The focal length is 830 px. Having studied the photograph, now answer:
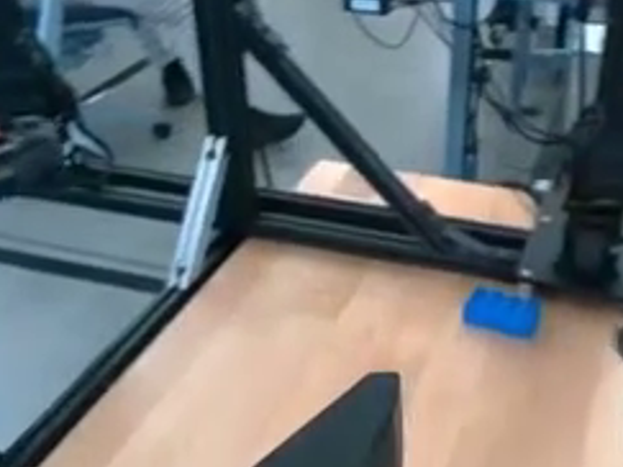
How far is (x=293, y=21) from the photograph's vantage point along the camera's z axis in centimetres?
400.1

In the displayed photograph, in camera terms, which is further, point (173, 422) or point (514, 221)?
point (514, 221)

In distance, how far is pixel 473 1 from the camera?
202.1 centimetres

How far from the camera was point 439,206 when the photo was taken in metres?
0.927

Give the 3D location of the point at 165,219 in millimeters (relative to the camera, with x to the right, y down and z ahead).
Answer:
(-153, -14, 945)

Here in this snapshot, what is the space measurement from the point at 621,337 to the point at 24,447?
1.437ft

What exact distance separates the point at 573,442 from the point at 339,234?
347mm

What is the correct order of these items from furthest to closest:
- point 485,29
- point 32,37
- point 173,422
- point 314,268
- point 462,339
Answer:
1. point 485,29
2. point 32,37
3. point 314,268
4. point 462,339
5. point 173,422

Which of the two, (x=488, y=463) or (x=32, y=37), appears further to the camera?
(x=32, y=37)

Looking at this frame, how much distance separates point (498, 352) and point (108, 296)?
1.840 metres

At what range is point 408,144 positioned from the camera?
2792 millimetres

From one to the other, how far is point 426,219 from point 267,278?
16.6 cm

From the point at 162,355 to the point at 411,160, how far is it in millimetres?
2036

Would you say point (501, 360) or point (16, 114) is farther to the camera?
point (16, 114)

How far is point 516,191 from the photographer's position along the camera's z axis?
0.950 meters

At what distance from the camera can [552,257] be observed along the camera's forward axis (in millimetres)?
773

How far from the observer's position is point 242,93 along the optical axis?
82.8cm

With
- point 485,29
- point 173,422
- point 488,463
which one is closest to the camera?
point 488,463

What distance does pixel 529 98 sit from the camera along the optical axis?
2465mm

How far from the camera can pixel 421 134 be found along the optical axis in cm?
284.9

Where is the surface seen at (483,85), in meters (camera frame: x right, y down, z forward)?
(0.447, -0.380, 2.124)

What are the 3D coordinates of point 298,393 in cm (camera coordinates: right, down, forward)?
(-0.8, 13.0, 68.2)

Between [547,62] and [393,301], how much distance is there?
5.822ft
